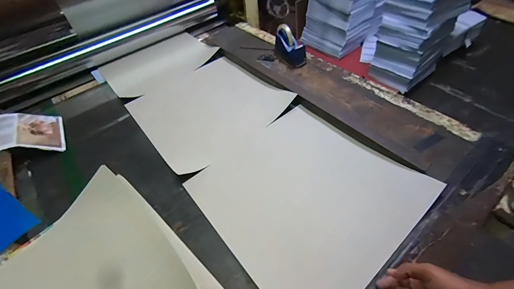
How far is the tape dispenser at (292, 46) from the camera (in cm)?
95.6
